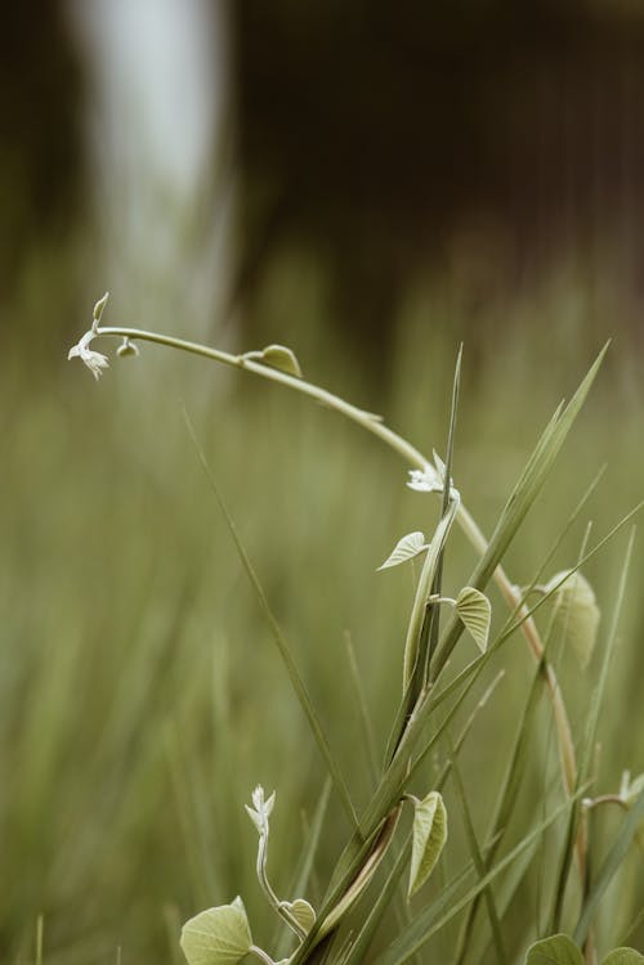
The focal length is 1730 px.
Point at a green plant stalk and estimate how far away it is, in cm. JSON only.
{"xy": [411, 461], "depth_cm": 42.4}
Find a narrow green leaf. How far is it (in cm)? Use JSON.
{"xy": [520, 501], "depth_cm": 38.9}
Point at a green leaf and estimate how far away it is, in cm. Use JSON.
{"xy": [426, 839], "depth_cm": 36.4}
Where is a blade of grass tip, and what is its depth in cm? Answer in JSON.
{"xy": [280, 641], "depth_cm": 39.7}
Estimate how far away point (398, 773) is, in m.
0.370
